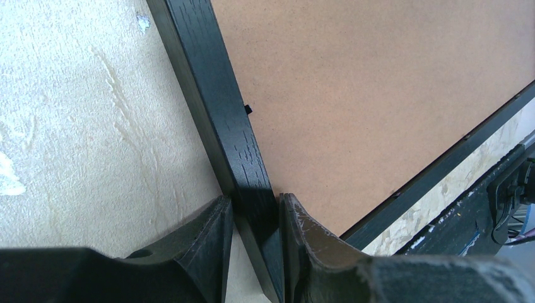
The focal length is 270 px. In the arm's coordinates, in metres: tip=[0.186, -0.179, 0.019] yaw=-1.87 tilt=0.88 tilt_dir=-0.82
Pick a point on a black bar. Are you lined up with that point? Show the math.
Black bar: pixel (184, 18)
Where the gripper would land if lowered vertically: (257, 200)
Error right in the picture ≈ -0.039 m
Error up in the picture ≈ 0.083 m
Picture right, in the arm's axes = (cos(yaw), sin(yaw)) = (cos(-1.87), sin(-1.87)) = (-0.295, -0.956)
Picture up, in the arm's axes = (-sin(yaw), cos(yaw)) = (0.956, -0.295)
Move = error right × picture right + error up × picture up = -0.039 × (-0.295, -0.956) + 0.083 × (0.956, -0.295) = (0.091, 0.013) m
Goal = tip + move = (0.186, -0.179) + (0.091, 0.013) = (0.277, -0.166) m
Distance to move = √(0.091² + 0.013²) = 0.092 m
Lined up (within 0.02 m)? 0.092 ≥ 0.02, so no
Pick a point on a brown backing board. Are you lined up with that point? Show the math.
Brown backing board: pixel (374, 78)
Where the gripper would land if lowered vertically: (257, 200)
Error right in the picture ≈ 0.090 m
Error up in the picture ≈ 0.073 m
Picture right, in the arm's axes = (cos(yaw), sin(yaw)) = (cos(-1.87), sin(-1.87)) = (-0.295, -0.956)
Picture up, in the arm's axes = (-sin(yaw), cos(yaw)) = (0.956, -0.295)
Move = error right × picture right + error up × picture up = 0.090 × (-0.295, -0.956) + 0.073 × (0.956, -0.295) = (0.043, -0.108) m
Goal = tip + move = (0.186, -0.179) + (0.043, -0.108) = (0.229, -0.287) m
Distance to move = √(0.043² + (-0.108)²) = 0.116 m
Lined up (within 0.02 m)? 0.116 ≥ 0.02, so no
